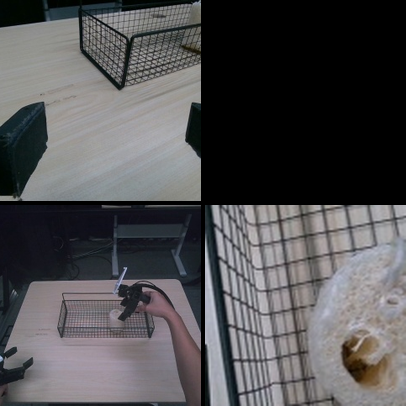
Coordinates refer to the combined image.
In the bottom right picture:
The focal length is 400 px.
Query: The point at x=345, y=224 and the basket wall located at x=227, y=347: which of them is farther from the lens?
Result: The point at x=345, y=224 is further.
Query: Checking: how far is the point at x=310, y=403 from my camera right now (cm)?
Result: I'd say 21.5 cm.
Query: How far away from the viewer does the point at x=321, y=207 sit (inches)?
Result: Looks like 9.1 in.
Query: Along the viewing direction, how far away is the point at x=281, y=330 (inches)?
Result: I'd estimate 8.8 in.
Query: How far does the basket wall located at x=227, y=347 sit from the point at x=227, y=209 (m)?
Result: The distance is about 0.118 m.
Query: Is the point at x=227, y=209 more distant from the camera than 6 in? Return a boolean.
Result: true
